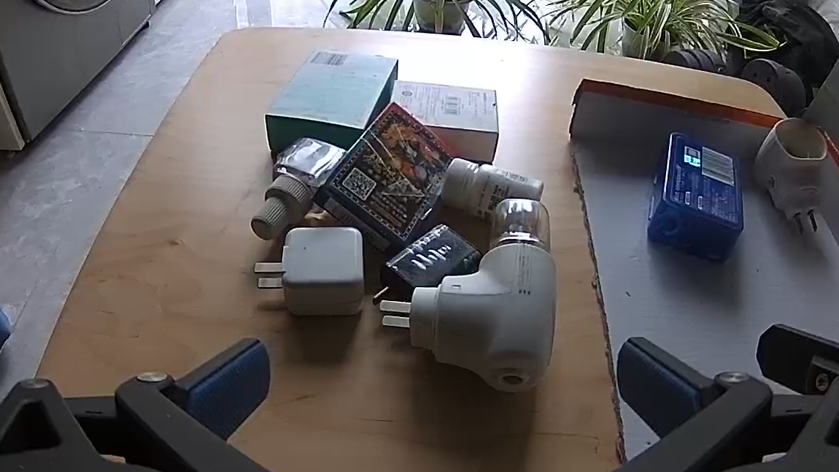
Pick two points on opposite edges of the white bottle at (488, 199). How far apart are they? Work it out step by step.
Actual size ~ 3.1 cm
Edges: (482, 219), (498, 168)
Size in the image = sqrt((498 - 482)**2 + (219 - 168)**2) = 53 px
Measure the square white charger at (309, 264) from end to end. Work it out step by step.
Actual size ~ 4.5 cm
Edges: (309, 227), (309, 316)
Size in the image = 316 - 227 = 89 px
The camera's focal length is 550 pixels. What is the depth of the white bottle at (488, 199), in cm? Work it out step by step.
Depth = focal length * actual size / size in the image = 550 * 3.1 / 53 = 32.2 cm
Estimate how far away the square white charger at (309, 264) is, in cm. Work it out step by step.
Depth = focal length * actual size / size in the image = 550 * 4.5 / 89 = 27.8 cm
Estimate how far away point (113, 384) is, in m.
0.225
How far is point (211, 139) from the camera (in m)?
0.362
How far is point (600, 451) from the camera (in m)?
0.231
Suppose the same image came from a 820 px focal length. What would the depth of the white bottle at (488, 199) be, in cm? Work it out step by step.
Depth = focal length * actual size / size in the image = 820 * 3.1 / 53 = 48.0 cm
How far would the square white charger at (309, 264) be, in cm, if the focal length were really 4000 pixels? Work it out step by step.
Depth = focal length * actual size / size in the image = 4000 * 4.5 / 89 = 202.2 cm
